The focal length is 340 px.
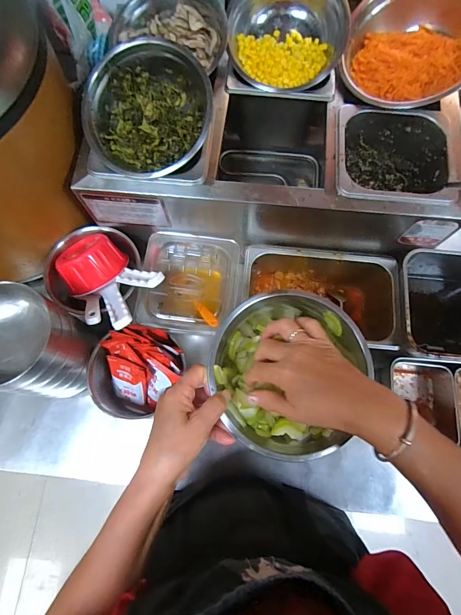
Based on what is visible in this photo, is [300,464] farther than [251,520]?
Yes

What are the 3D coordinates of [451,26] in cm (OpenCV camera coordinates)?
(33.3, -42.5, 51.6)

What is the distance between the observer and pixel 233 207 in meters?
0.603

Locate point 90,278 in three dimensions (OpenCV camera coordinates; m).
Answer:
(-0.228, -0.046, 0.555)

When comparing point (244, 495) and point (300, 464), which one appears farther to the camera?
point (300, 464)

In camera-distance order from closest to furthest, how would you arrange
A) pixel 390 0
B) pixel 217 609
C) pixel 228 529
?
pixel 217 609 < pixel 228 529 < pixel 390 0

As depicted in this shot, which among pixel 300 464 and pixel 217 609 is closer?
pixel 217 609

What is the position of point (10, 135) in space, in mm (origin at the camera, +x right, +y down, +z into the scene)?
(-274, -214, 425)

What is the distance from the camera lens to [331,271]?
2.176 ft

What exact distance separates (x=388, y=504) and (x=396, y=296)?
1.141 feet

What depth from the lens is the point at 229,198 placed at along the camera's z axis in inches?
19.91

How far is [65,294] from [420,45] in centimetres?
70.1

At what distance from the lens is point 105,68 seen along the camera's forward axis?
47.6cm

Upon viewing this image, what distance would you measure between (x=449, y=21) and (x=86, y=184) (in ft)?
1.943

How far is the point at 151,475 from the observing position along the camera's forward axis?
314 millimetres

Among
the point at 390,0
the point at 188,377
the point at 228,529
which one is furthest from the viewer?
the point at 390,0

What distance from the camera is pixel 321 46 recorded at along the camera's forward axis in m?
0.553

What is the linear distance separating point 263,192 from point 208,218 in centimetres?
14.6

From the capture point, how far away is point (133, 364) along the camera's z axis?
54.0cm

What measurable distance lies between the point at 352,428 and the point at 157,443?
18.0 centimetres

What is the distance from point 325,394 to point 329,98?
1.523ft

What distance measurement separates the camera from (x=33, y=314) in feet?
1.557

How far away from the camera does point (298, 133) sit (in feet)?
2.091
